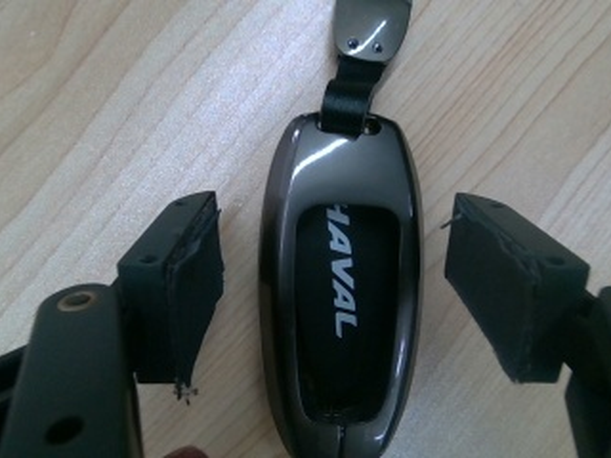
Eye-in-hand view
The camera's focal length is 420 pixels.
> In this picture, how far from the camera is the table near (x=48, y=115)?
Approximately 11.3 cm
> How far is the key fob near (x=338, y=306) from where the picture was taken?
Approximately 10.6 cm
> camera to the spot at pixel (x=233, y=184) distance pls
Approximately 11.8 cm
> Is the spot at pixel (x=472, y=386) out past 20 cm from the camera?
No
